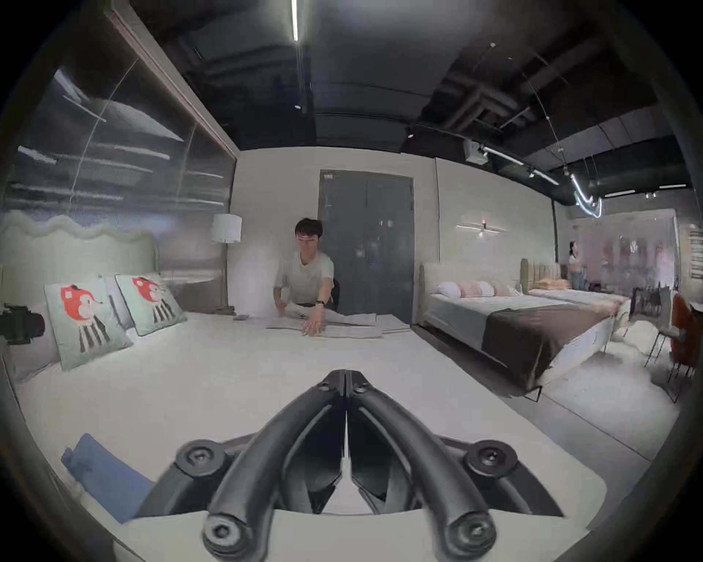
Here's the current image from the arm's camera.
Which is the more faraway one, point (298, 285) or point (202, 229)? point (202, 229)
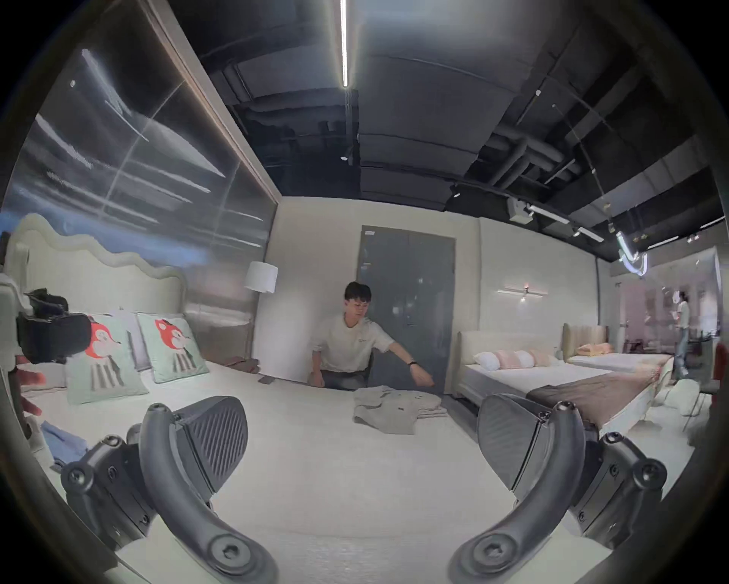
Which is the more faraway one, point (545, 221) or point (539, 402)? point (545, 221)
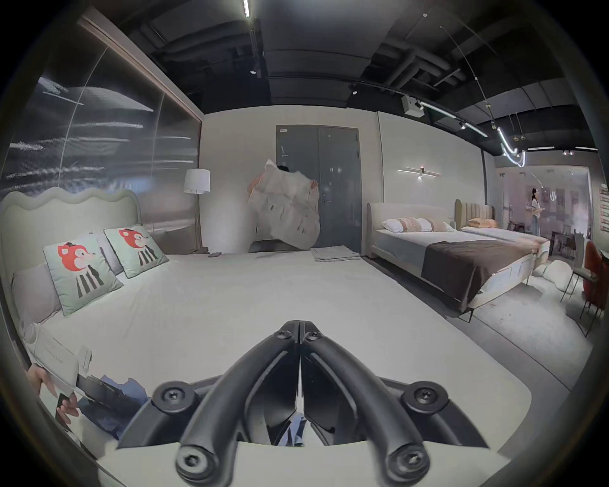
Which is the more faraway one, point (225, 185) or point (286, 191)? point (225, 185)
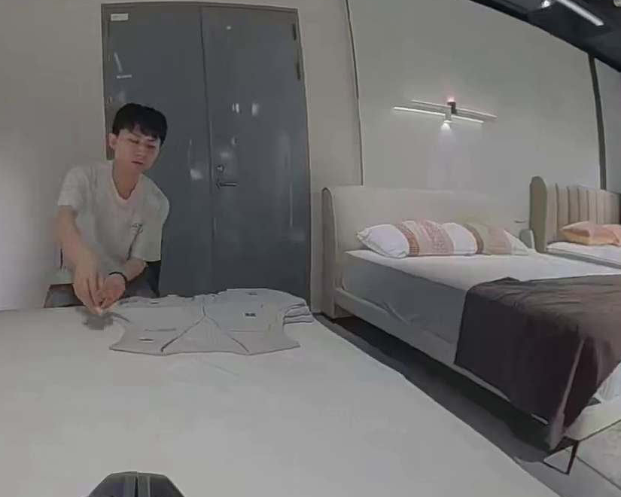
Which is the more faraway one, point (149, 321) or point (123, 426)? point (149, 321)
